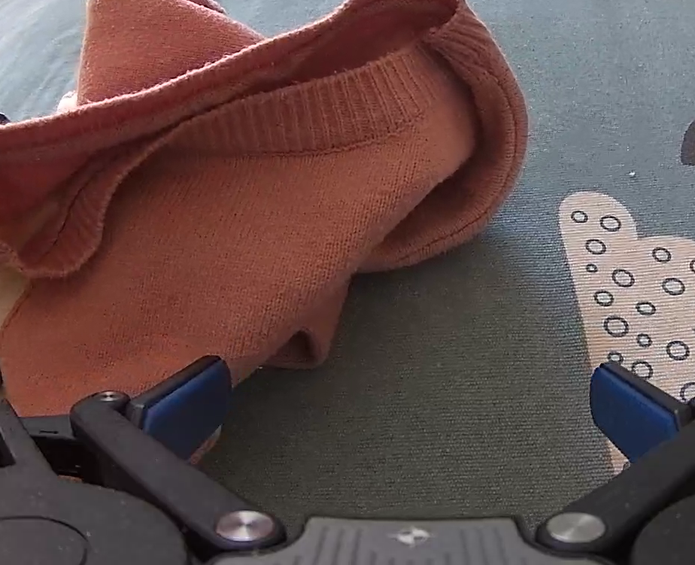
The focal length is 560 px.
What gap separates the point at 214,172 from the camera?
17.9cm

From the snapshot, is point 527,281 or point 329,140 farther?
point 527,281

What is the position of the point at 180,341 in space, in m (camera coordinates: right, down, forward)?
(-0.051, 0.018, 0.165)

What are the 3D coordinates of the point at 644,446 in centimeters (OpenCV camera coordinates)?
(6.0, 3.5, 10.1)

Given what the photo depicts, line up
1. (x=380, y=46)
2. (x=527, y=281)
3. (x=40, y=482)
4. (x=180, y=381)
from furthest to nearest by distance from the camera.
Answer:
(x=527, y=281) > (x=380, y=46) > (x=180, y=381) > (x=40, y=482)

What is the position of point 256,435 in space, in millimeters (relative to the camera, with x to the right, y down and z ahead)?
(-37, 60, 214)

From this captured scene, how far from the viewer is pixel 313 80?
18.0 centimetres

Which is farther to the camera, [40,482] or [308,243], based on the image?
[308,243]

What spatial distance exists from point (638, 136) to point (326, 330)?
0.174 m

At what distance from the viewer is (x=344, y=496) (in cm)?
19.4

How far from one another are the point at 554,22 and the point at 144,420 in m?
0.320

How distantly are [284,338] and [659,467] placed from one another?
0.134 meters

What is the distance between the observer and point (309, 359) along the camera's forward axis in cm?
21.9

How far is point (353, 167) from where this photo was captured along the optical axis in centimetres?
18.9

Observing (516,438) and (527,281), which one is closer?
(516,438)

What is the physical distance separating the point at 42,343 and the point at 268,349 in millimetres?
76

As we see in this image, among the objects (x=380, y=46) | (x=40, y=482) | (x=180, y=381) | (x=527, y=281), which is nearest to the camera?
(x=40, y=482)

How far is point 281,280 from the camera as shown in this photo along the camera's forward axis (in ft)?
0.594

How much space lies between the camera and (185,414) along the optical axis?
0.113 metres

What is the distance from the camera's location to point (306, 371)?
22.3 centimetres

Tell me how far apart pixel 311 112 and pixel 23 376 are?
13.1cm

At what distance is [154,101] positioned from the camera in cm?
15.0

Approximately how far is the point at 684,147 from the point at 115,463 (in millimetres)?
264
